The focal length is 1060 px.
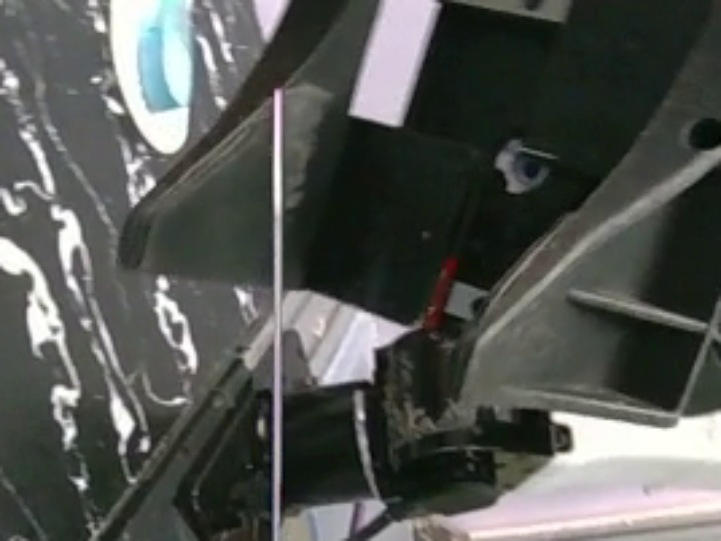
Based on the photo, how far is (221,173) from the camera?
243 mm

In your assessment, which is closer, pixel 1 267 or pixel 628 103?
pixel 628 103

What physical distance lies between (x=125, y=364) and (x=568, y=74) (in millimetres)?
238

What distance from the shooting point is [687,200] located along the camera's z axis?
24.2cm

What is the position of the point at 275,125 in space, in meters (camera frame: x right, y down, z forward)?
(-0.020, -0.034, 0.257)

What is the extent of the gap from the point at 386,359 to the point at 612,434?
111mm

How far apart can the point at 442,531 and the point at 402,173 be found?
0.604 metres

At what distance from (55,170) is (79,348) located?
0.070m

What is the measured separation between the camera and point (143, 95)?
0.502 meters

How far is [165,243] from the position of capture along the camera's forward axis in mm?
232

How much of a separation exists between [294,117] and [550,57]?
6.6 cm

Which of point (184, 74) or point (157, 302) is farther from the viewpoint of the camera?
point (184, 74)

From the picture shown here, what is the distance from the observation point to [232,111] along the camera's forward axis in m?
0.256

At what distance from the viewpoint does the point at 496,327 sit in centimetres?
19.4

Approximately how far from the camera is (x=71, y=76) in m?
0.442

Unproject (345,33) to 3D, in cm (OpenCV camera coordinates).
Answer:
(-0.4, -5.8, 27.5)

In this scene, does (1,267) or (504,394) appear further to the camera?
(1,267)

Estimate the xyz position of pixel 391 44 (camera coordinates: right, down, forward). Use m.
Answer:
(0.020, -0.152, 0.753)

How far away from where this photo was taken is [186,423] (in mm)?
476

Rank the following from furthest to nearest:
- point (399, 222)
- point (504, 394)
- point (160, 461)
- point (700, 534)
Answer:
point (700, 534)
point (160, 461)
point (399, 222)
point (504, 394)

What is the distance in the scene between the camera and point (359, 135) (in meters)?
0.292

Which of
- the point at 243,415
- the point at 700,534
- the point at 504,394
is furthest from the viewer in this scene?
the point at 700,534

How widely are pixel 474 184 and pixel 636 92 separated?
0.045 meters
